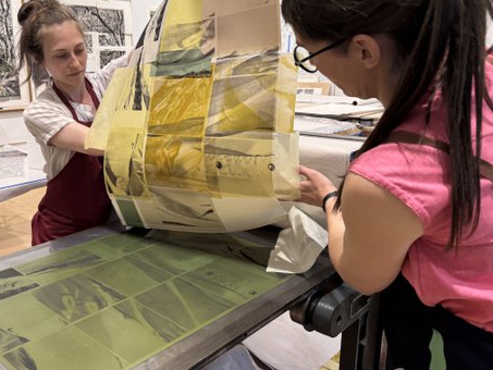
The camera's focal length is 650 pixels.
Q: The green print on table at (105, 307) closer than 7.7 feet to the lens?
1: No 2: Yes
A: 2
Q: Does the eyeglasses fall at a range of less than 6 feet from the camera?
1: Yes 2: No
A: 1
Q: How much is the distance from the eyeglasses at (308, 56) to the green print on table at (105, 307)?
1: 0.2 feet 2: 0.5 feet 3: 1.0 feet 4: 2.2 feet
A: 4
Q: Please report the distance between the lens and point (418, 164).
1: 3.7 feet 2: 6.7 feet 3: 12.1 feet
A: 1
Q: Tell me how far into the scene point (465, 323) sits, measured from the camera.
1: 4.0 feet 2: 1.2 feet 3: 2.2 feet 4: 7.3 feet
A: 1
